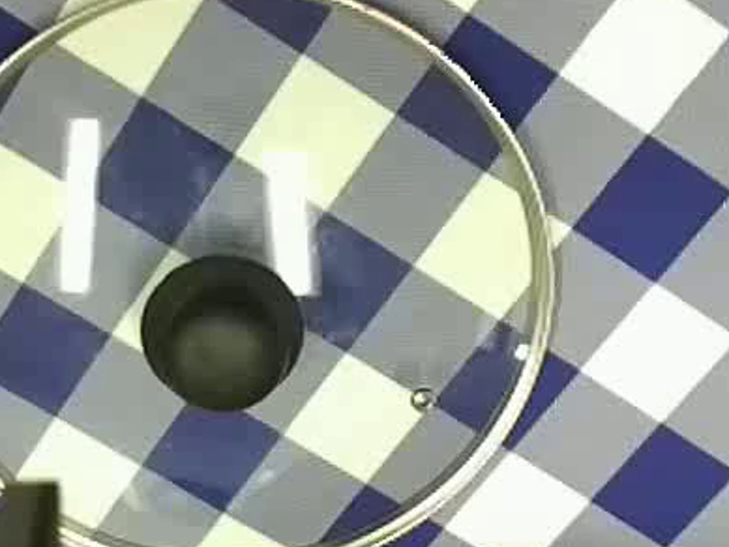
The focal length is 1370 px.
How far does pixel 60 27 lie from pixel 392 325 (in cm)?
17.0

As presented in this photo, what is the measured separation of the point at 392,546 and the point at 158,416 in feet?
0.381

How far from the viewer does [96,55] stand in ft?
1.644

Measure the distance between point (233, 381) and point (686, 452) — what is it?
196 mm

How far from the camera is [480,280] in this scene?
54.1cm

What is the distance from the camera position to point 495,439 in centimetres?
56.0

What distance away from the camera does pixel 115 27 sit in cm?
49.9

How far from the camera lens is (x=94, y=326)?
1.762 ft

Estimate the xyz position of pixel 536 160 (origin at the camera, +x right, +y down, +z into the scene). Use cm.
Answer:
(6.2, -4.1, 52.8)

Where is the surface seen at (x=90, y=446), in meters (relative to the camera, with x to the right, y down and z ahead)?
(-0.113, 0.072, 0.556)

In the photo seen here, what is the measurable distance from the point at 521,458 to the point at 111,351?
173mm

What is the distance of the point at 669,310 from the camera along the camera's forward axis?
1.812ft

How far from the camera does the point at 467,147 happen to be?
0.523m

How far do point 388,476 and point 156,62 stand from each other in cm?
19.3

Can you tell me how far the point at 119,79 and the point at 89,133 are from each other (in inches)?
0.93

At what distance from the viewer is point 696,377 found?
0.562 metres

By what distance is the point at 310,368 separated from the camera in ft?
1.800

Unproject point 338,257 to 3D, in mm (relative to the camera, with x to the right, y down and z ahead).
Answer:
(-11, -6, 533)
